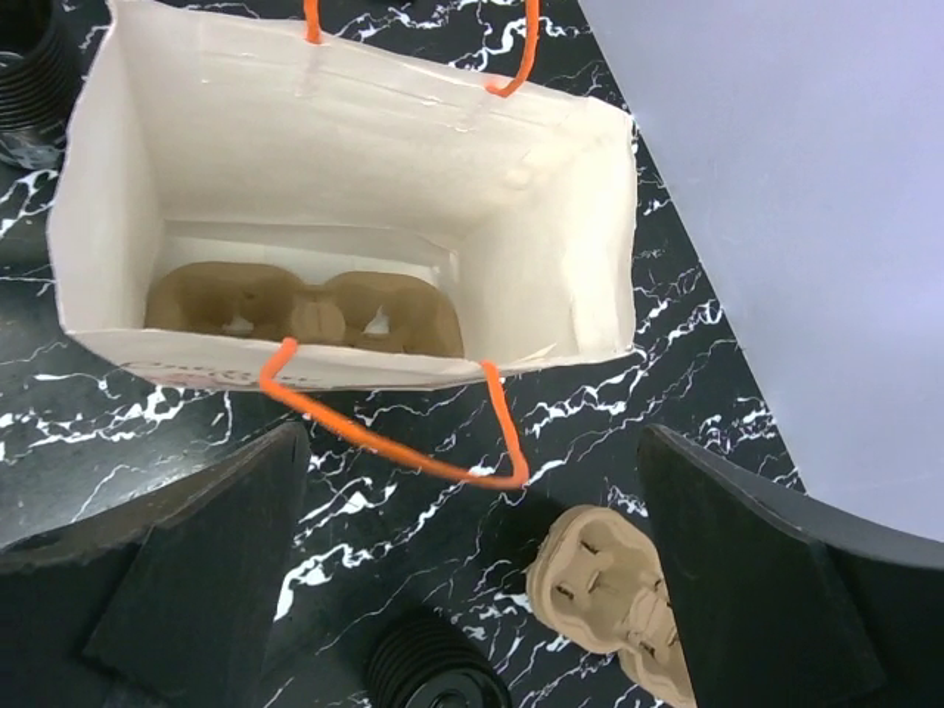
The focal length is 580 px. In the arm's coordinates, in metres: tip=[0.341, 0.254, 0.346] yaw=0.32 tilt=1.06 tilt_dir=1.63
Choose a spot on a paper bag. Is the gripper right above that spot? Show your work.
Paper bag: at (238, 140)
Where the gripper would land: (295, 436)
Error right in the image ≈ -0.057 m
Error up in the image ≈ 0.143 m
Image right, in the arm's axes = (cos(yaw), sin(yaw)) = (cos(0.32), sin(0.32)) = (0.949, 0.315)
Image up, in the arm's axes = (-sin(yaw), cos(yaw)) = (-0.315, 0.949)
Move = error right · image right + error up · image up = -0.057 · (0.949, 0.315) + 0.143 · (-0.315, 0.949) = (-0.099, 0.118) m
Goal = tip + move = (0.341, 0.254) + (-0.099, 0.118) = (0.242, 0.372) m
Distance to move = √((-0.099)² + 0.118²) = 0.154 m
Lined up (within 0.02 m)? 0.154 ≥ 0.02, so no
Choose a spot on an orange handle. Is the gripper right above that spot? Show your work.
Orange handle: at (313, 36)
Where the gripper would land: (295, 436)
Error right in the image ≈ -0.036 m (measured parallel to the ground, though from here the point appears right of the landing spot)
Error up in the image ≈ 0.144 m
Image right, in the arm's axes = (cos(yaw), sin(yaw)) = (cos(0.32), sin(0.32)) = (0.949, 0.315)
Image up, in the arm's axes = (-sin(yaw), cos(yaw)) = (-0.315, 0.949)
Move = error right · image right + error up · image up = -0.036 · (0.949, 0.315) + 0.144 · (-0.315, 0.949) = (-0.080, 0.125) m
Goal = tip + move = (0.341, 0.254) + (-0.080, 0.125) = (0.261, 0.379) m
Distance to move = √((-0.080)² + 0.125²) = 0.148 m
Lined up (within 0.02 m)? 0.148 ≥ 0.02, so no
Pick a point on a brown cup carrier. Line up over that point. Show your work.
Brown cup carrier: at (598, 590)
Where the gripper would land: (295, 436)
Error right in the image ≈ 0.260 m
Error up in the image ≈ -0.138 m
Image right, in the arm's axes = (cos(yaw), sin(yaw)) = (cos(0.32), sin(0.32)) = (0.949, 0.315)
Image up, in the arm's axes = (-sin(yaw), cos(yaw)) = (-0.315, 0.949)
Move = error right · image right + error up · image up = 0.260 · (0.949, 0.315) + (-0.138) · (-0.315, 0.949) = (0.290, -0.049) m
Goal = tip + move = (0.341, 0.254) + (0.290, -0.049) = (0.631, 0.205) m
Distance to move = √(0.290² + (-0.049)²) = 0.294 m
Lined up to begin with (within 0.02 m)? 0.294 ≥ 0.02, so no
